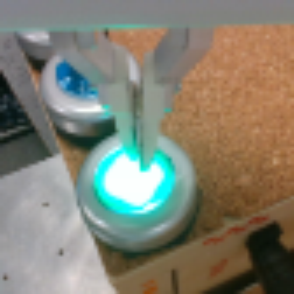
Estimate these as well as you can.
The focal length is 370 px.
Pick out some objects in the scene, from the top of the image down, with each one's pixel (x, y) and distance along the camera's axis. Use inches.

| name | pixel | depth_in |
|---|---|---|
| round silver push light | [36, 43] | 10.3 |
| round silver push light | [71, 99] | 8.8 |
| wooden board | [232, 113] | 10.3 |
| round silver push light | [134, 208] | 7.5 |
| perforated metal plate | [47, 246] | 26.2 |

